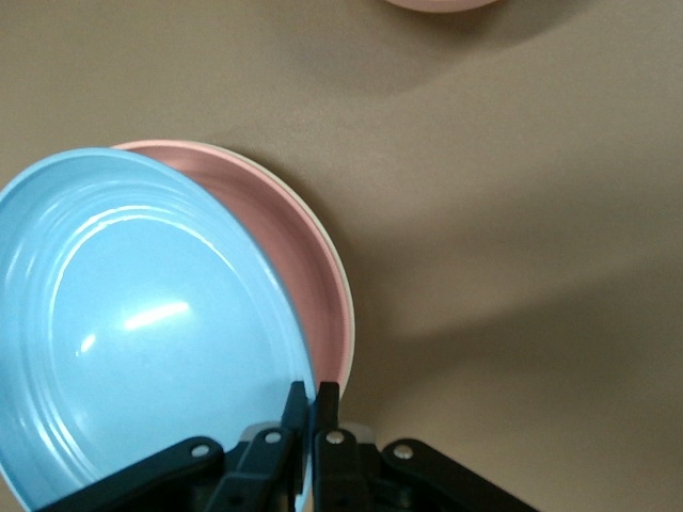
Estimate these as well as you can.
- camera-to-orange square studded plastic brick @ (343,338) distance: no orange square studded plastic brick visible
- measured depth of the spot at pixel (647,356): 216 millimeters
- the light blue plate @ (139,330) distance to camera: 168 millimeters
